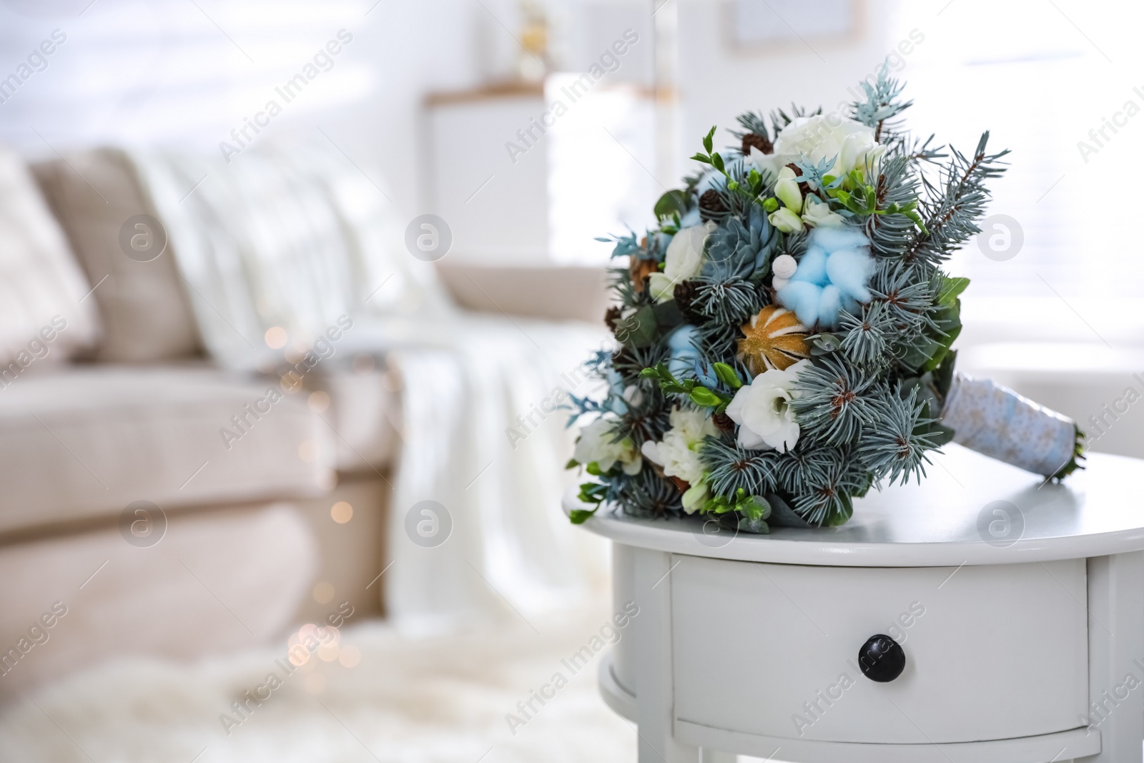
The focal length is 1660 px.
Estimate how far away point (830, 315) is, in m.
0.973
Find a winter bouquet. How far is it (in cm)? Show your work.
Pixel: (802, 328)
Endpoints: (573, 520), (985, 141)
Apparent size = sqrt((985 - 573)^2 + (520 - 141)^2) = 560 px
True size: about 33.7 cm
Distance = focal length * true size / apparent size = 1660 * 33.7 / 560 = 99.9 cm
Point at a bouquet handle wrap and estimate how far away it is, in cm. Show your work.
Pixel: (1008, 425)
Endpoints: (947, 397), (1072, 455)
Apparent size = sqrt((1072 - 947)^2 + (455 - 397)^2) = 138 px
True size: about 9.1 cm
Distance = focal length * true size / apparent size = 1660 * 9.1 / 138 = 109.5 cm
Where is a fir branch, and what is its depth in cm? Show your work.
Pixel: (955, 202)
Endpoints: (922, 259), (989, 134)
Apparent size = sqrt((989 - 922)^2 + (259 - 134)^2) = 142 px
True size: about 8.5 cm
Distance = focal length * true size / apparent size = 1660 * 8.5 / 142 = 99.4 cm
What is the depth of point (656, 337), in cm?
104.6
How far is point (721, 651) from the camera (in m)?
1.001
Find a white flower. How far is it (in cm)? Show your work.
Pixel: (823, 144)
Endpoints: (751, 150), (884, 145)
Apparent size = sqrt((884 - 751)^2 + (150 - 145)^2) = 133 px
True size: about 8.0 cm
Distance = focal length * true size / apparent size = 1660 * 8.0 / 133 = 99.8 cm
